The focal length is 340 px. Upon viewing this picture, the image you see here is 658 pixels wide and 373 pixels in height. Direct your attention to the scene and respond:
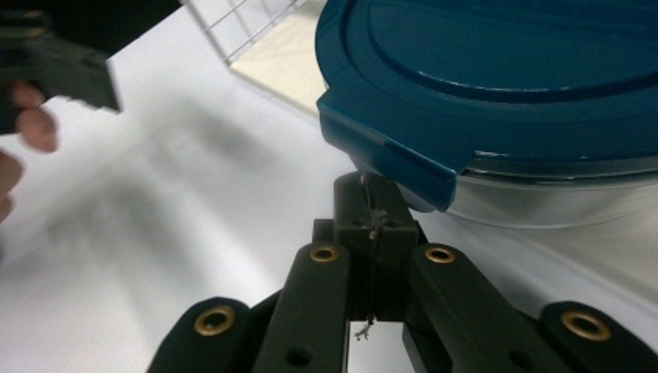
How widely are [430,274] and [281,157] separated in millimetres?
160

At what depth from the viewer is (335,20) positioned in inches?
5.85

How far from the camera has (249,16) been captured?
34.0 cm

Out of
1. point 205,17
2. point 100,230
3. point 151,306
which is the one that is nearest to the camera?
point 151,306

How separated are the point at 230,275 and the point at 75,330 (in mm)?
97

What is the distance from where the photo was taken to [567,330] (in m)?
0.055

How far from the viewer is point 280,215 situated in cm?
18.9

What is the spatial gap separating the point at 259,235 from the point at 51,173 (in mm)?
228

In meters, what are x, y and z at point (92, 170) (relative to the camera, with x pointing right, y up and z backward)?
(-0.192, 0.013, -0.272)

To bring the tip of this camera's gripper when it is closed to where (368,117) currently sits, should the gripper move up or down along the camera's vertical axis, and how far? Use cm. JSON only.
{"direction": "up", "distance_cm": 2.6}

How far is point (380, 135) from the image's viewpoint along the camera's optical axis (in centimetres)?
9.3

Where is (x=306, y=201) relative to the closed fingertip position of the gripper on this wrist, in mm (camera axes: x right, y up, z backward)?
(-21, -2, -77)

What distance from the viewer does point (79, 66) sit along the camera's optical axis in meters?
0.138

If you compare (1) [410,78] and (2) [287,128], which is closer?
(1) [410,78]

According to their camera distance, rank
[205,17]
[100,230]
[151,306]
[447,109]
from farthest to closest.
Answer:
[205,17] > [100,230] > [151,306] > [447,109]

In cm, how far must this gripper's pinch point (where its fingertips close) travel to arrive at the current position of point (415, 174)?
2.8

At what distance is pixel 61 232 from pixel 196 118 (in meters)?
0.125

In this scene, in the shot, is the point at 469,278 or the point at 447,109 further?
the point at 447,109

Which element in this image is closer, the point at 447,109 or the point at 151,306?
the point at 447,109

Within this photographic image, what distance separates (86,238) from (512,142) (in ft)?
0.852

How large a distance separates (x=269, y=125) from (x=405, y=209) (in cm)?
17.2

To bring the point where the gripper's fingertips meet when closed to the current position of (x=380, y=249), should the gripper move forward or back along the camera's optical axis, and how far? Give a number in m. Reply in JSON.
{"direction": "back", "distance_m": 0.034}

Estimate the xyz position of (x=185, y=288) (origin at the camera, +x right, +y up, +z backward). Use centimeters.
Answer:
(-7.7, -5.5, -18.1)

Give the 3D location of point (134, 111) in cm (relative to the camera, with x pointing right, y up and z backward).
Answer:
(-17.7, 6.8, -30.5)

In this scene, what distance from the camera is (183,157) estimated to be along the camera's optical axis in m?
0.245

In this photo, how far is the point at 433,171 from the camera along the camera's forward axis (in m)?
0.084

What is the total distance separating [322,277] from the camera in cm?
6.5
